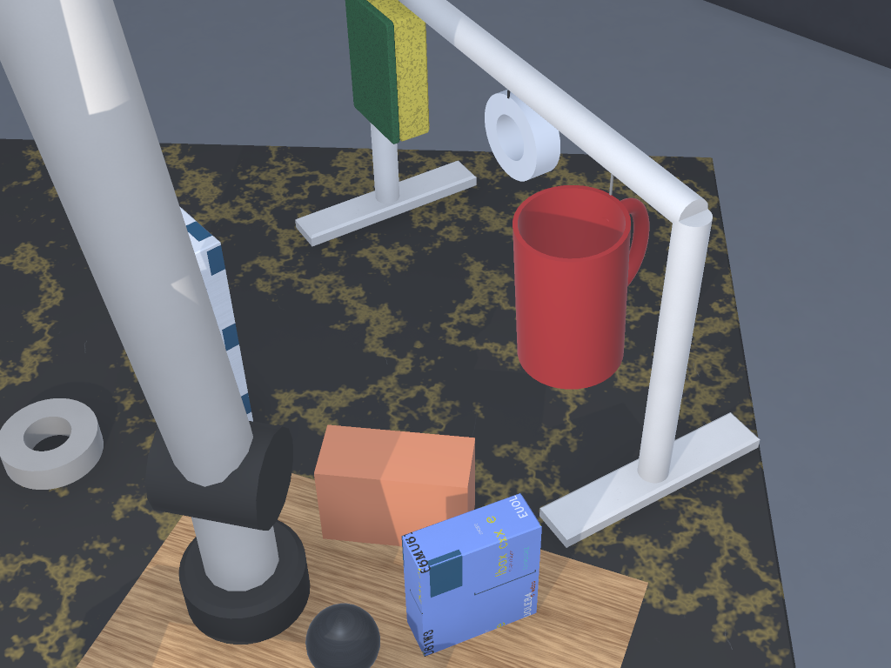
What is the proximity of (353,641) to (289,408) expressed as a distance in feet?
0.749

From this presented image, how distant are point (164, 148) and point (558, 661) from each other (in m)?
0.627

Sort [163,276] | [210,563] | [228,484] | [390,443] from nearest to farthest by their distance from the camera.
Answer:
[163,276] < [228,484] < [210,563] < [390,443]

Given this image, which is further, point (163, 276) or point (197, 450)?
point (197, 450)

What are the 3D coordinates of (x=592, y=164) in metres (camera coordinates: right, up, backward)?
(0.132, 0.151, -1.066)

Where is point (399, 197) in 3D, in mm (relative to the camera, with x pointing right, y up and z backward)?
(-39, 116, -1015)

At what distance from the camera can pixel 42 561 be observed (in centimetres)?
75.8

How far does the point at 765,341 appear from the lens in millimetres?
2155

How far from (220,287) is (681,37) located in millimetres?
2432

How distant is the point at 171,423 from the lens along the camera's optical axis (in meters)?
0.584

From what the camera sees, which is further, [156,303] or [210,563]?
[210,563]

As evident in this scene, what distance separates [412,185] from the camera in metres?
1.027

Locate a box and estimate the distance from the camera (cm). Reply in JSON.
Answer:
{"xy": [472, 573], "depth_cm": 66.7}

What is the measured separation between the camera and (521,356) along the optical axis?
75.8 cm

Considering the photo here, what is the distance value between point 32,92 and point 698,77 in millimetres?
2561

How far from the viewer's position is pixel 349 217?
3.266 ft

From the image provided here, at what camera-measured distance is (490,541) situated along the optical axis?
658 millimetres

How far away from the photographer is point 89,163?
0.447 m
